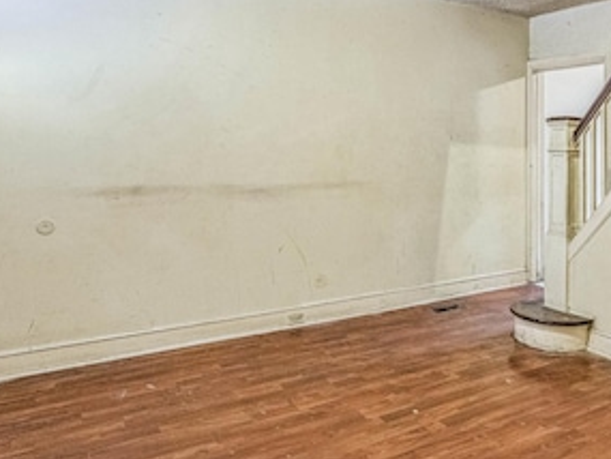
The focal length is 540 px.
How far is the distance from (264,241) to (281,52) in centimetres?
136

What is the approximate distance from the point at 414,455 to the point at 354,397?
635 mm

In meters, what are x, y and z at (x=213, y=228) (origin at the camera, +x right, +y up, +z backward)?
(-0.57, 0.04, -3.86)

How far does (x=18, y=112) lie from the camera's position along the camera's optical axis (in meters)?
3.34

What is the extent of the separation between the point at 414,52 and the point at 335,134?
40.0 inches

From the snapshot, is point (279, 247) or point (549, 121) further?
point (279, 247)

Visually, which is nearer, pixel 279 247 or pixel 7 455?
pixel 7 455

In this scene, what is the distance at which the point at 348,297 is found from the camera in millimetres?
4299

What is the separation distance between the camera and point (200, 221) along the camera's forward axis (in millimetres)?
3822

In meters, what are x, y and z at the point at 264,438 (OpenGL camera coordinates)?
(-0.13, -0.90, -2.64)

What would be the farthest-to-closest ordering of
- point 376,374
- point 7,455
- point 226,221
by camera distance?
1. point 226,221
2. point 376,374
3. point 7,455

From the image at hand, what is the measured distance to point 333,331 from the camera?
158 inches

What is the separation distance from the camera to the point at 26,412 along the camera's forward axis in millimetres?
3105

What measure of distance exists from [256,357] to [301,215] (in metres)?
1.03

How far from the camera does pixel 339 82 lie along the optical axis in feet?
13.3

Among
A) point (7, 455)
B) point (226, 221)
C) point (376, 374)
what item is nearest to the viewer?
point (7, 455)

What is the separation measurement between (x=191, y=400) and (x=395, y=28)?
300cm

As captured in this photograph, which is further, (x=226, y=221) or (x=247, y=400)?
(x=226, y=221)

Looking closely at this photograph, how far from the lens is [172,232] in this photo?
3762 mm

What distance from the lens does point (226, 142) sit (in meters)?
3.82

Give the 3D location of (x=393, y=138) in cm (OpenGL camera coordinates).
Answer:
(75, 76, -432)

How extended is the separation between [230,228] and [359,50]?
166cm

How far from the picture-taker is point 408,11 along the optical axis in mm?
4195
